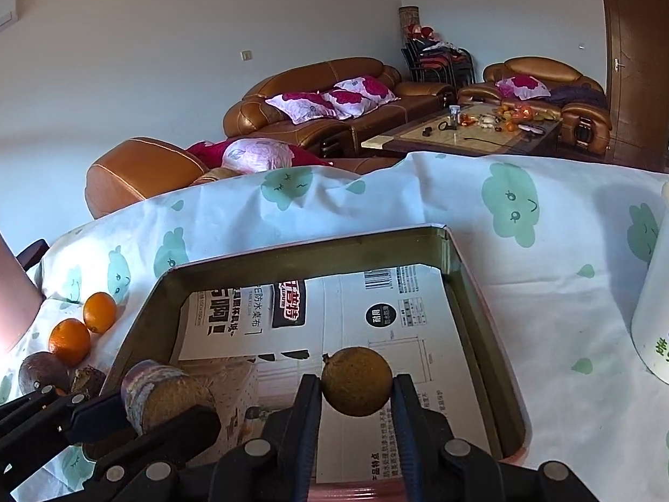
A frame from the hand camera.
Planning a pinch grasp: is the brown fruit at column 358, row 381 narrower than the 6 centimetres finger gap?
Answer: Yes
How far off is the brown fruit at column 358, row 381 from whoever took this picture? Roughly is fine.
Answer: 11 centimetres
